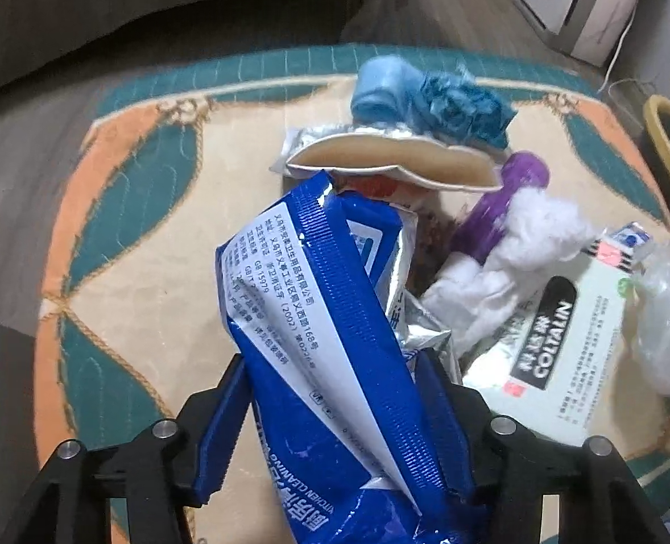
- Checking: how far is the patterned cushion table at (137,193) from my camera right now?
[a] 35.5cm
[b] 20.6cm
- b
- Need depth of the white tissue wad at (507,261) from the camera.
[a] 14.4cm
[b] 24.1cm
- a
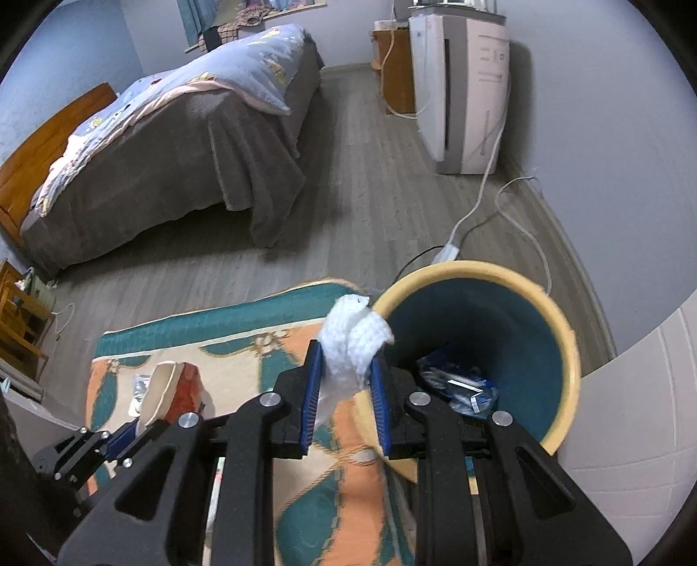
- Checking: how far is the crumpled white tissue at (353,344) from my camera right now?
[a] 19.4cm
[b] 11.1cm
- b
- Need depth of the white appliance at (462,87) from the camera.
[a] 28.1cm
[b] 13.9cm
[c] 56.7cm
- c
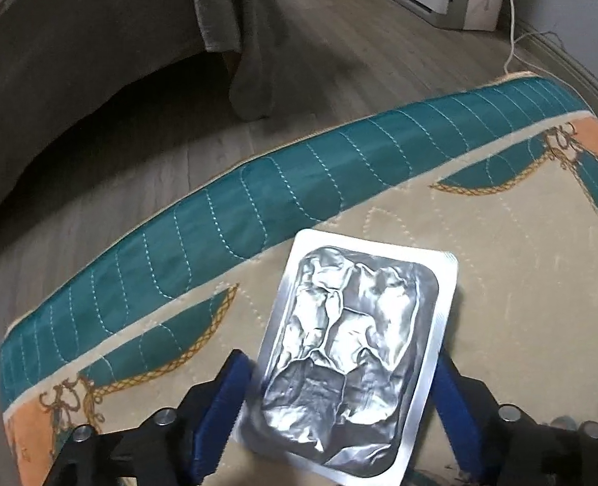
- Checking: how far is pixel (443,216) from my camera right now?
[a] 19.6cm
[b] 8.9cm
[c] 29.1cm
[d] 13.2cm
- d
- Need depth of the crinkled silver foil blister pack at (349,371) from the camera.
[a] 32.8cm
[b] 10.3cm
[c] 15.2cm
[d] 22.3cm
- b
